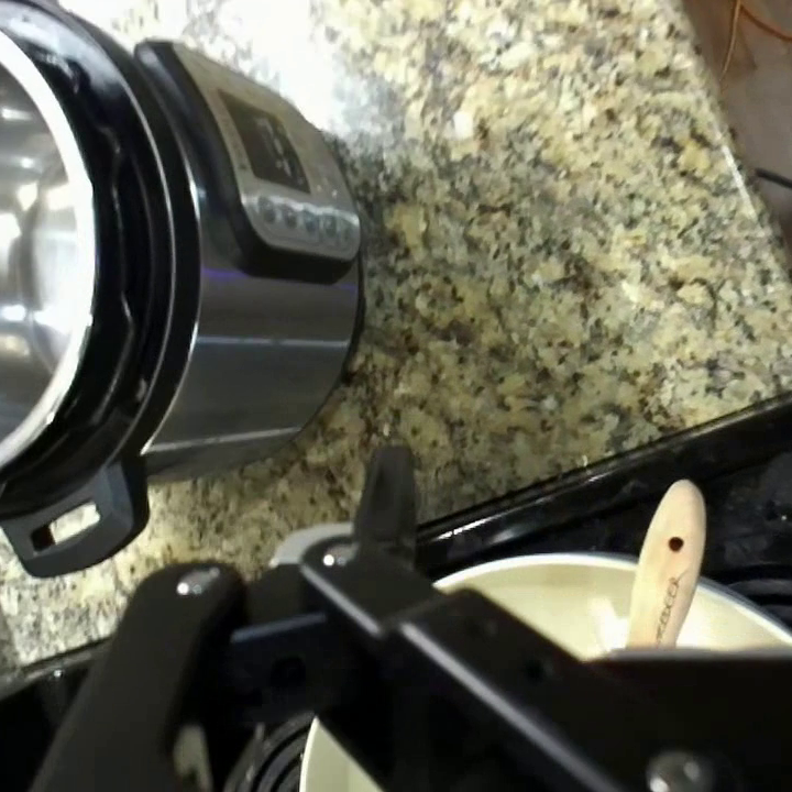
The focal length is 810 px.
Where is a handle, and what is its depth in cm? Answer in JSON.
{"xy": [674, 542], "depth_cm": 30.6}
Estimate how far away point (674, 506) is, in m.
0.306
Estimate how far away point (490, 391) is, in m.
0.474
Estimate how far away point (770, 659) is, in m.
0.095
